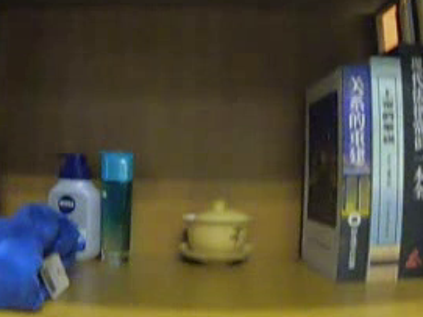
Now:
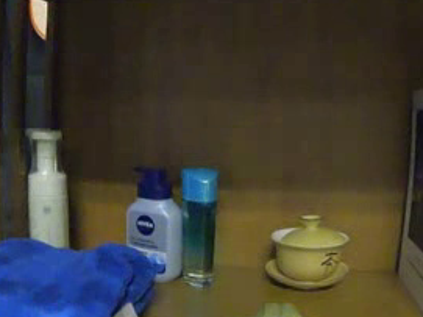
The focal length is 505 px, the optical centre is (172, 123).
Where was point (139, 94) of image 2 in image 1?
[63, 94]
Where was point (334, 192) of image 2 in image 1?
[239, 182]
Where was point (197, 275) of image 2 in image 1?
[115, 254]
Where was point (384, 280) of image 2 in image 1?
[289, 257]
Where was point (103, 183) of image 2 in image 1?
[25, 176]
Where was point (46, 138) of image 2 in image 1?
out of view
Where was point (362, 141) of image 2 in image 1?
[263, 137]
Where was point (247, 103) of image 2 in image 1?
[159, 103]
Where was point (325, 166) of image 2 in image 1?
[229, 159]
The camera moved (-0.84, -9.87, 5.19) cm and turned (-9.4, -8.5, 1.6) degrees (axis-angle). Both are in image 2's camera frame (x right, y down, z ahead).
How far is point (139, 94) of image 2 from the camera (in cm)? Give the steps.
Match in image 1: (63, 94)
Lens distortion: too large to triangulate
Depth by eye ≈ 53.0 cm
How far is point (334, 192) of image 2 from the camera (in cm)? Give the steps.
Match in image 1: (239, 182)
Lens distortion: too large to triangulate
Depth by eye ≈ 49.8 cm
